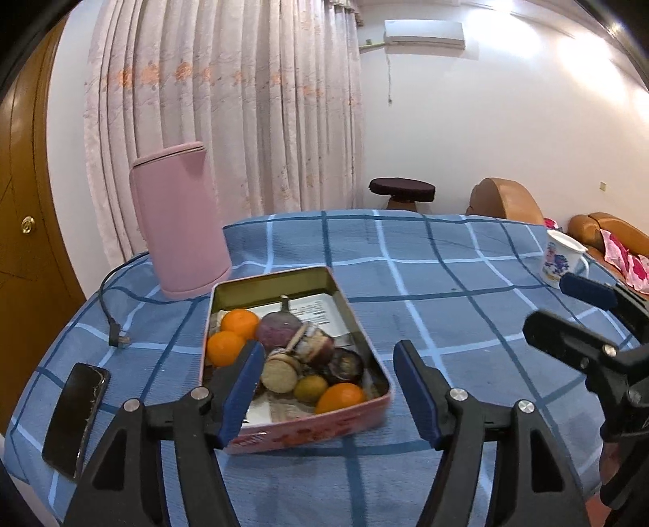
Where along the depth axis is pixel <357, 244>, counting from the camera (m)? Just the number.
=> 0.453
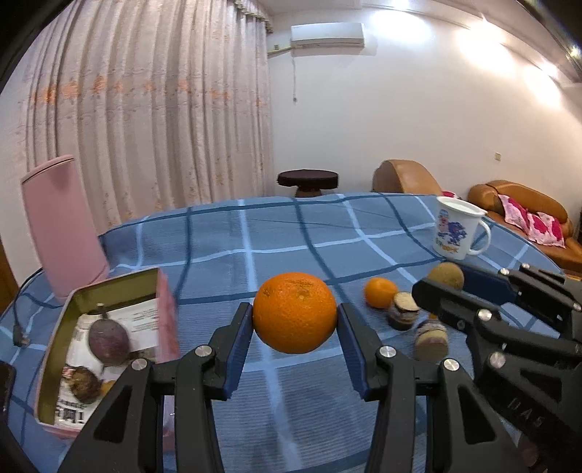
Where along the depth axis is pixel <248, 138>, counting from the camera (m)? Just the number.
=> 1.977
